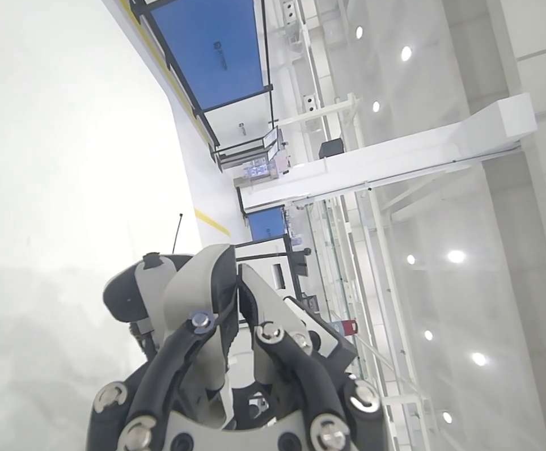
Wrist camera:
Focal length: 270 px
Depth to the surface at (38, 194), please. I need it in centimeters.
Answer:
19.8 cm
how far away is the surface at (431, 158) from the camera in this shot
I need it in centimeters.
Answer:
263.0 cm
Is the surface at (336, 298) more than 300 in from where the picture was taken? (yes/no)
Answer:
no
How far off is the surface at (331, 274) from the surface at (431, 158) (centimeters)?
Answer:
233.2 cm
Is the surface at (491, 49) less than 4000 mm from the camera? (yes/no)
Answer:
yes
